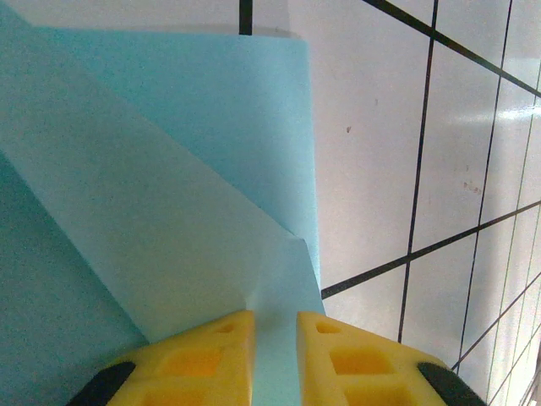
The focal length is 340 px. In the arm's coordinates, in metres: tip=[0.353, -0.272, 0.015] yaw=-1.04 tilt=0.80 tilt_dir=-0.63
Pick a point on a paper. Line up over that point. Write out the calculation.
Paper: at (168, 186)
Spot straight below the gripper: (266, 322)
Offset right in the image ≈ -0.027 m
Offset up in the image ≈ 0.041 m
Image right, in the arm's axes = (cos(yaw), sin(yaw)) = (cos(-1.04), sin(-1.04)) = (0.506, -0.862)
Image up, in the arm's axes = (-sin(yaw), cos(yaw)) = (0.862, 0.506)
Move = offset right · image right + offset up · image up = -0.027 · (0.506, -0.862) + 0.041 · (0.862, 0.506) = (0.022, 0.044) m
Target = tip + move = (0.353, -0.272) + (0.022, 0.044) = (0.375, -0.228) m
Distance to move = √(0.022² + 0.044²) = 0.049 m
Lined up before moving (within 0.02 m)? 0.049 ≥ 0.02, so no
